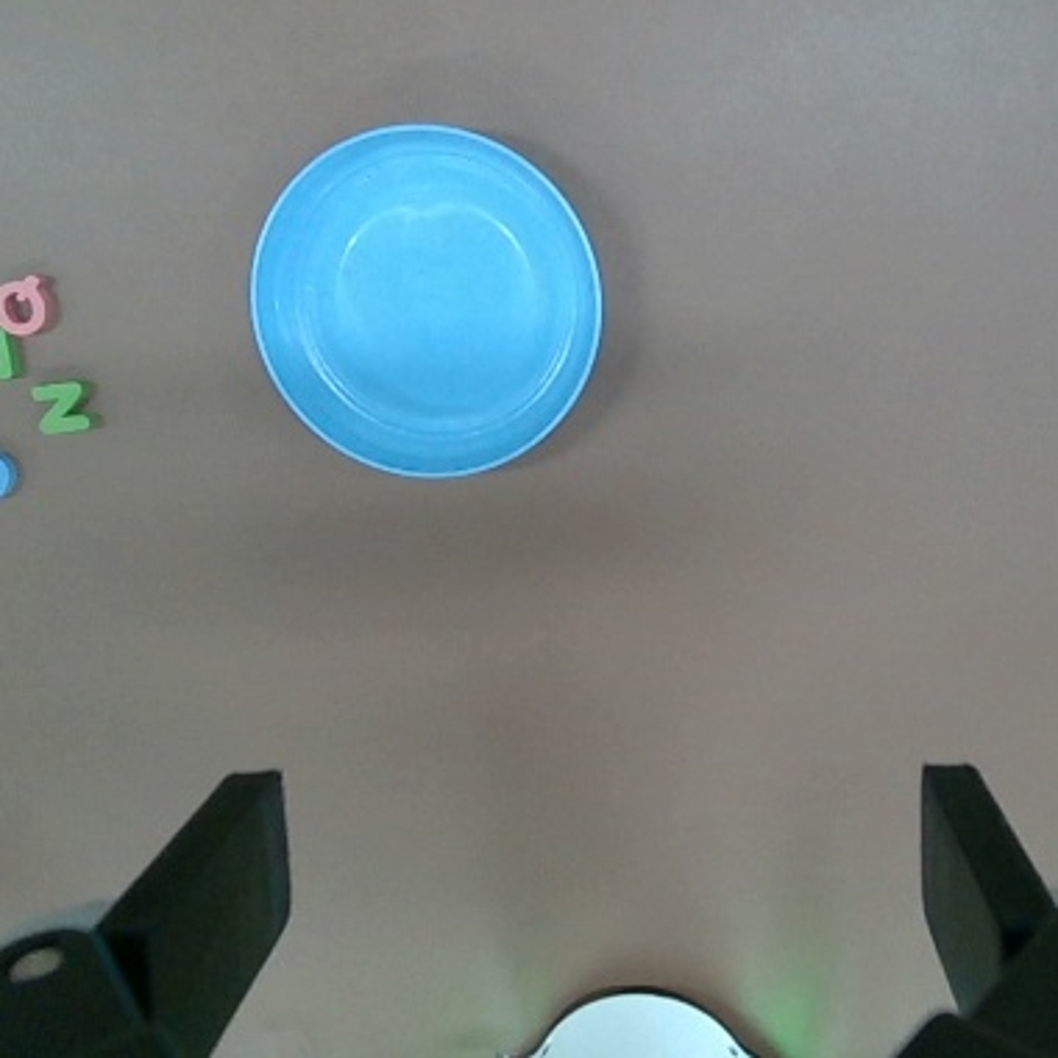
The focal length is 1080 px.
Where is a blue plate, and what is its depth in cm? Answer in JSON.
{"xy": [427, 302], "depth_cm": 62.2}
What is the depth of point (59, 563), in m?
0.670
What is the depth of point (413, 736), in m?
0.681
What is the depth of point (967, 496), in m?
0.634
